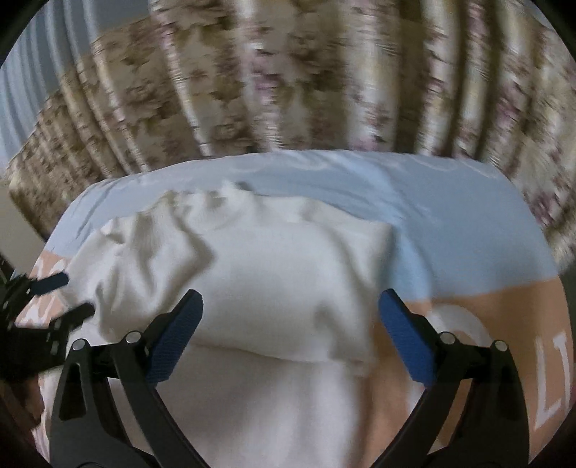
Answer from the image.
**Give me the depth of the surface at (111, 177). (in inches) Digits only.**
23.9

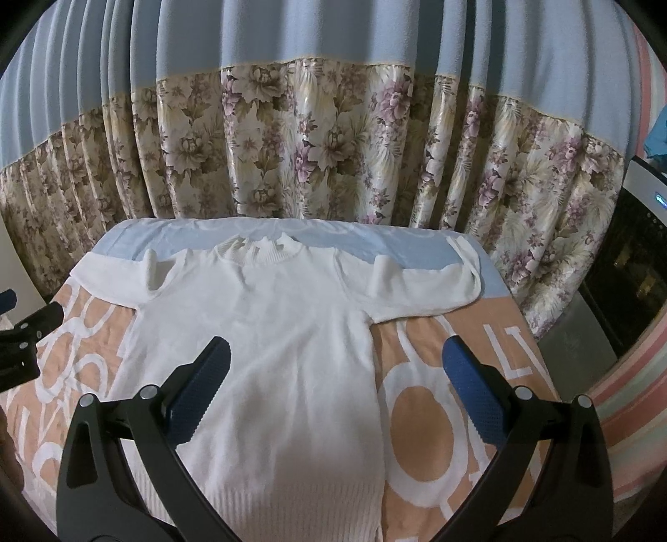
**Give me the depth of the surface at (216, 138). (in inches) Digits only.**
27.8

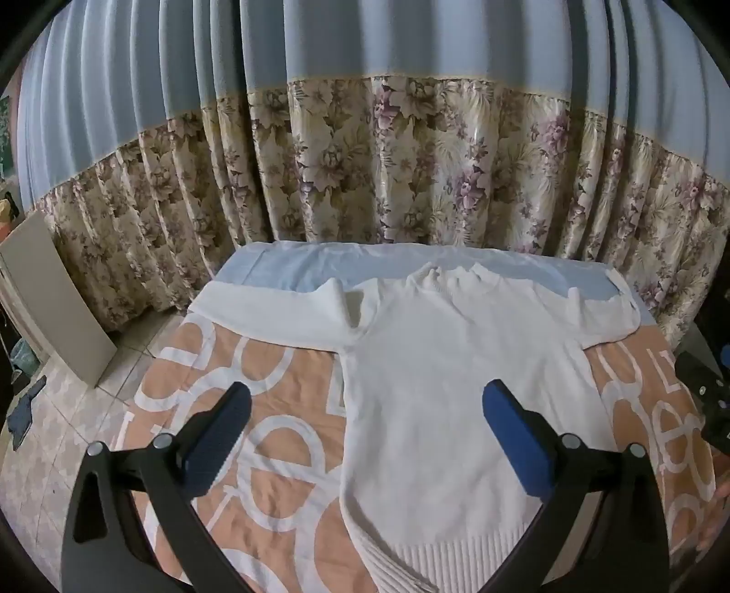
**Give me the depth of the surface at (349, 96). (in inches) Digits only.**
24.4

